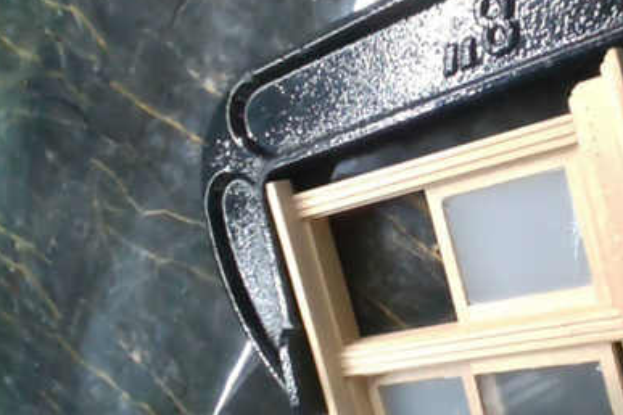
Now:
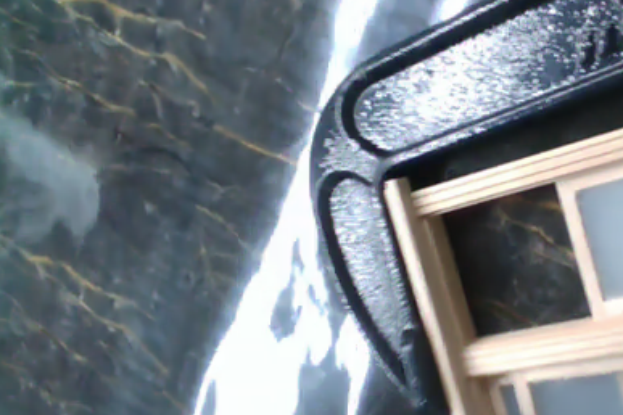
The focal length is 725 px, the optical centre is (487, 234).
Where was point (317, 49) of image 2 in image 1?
[209, 19]
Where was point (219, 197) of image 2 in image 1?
[112, 152]
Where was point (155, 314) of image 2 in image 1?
[51, 258]
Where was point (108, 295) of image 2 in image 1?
[10, 235]
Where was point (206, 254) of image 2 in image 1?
[99, 207]
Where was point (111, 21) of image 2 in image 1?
out of view
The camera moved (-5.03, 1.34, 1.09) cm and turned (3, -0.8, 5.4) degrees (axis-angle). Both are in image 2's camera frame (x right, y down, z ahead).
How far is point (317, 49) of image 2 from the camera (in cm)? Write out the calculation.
Match in image 1: (209, 19)
Lens distortion: small
With the camera's turn undone = (209, 19) rotated by (-3, 0.8, -5.4) degrees = (207, 87)
Shift in x = 207 - 317 = -110 px
Pixels from centre = 207 - 487 = -280 px
Depth = (focal length * move right - pixels from centre * move ahead) / shift = (725 * (-5.03) - (-280) * 1.09) / (-110) = (-3646.75 - (-305.2)) / (-110) = -3341.55 / (-110) = 30.4 cm
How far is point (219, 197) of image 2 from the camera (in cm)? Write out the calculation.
Match in image 1: (112, 152)
Lens distortion: small
With the camera's turn undone = (112, 152) rotated by (-3, 0.8, -5.4) degrees = (122, 225)
Shift in x = 122 - 219 = -97 px
Pixels from centre = 122 - 487 = -365 px
Depth = (focal length * move right - pixels from centre * move ahead) / shift = (725 * (-5.03) - (-365) * 1.09) / (-97) = (-3646.75 - (-397.85)) / (-97) = -3248.9 / (-97) = 33.5 cm
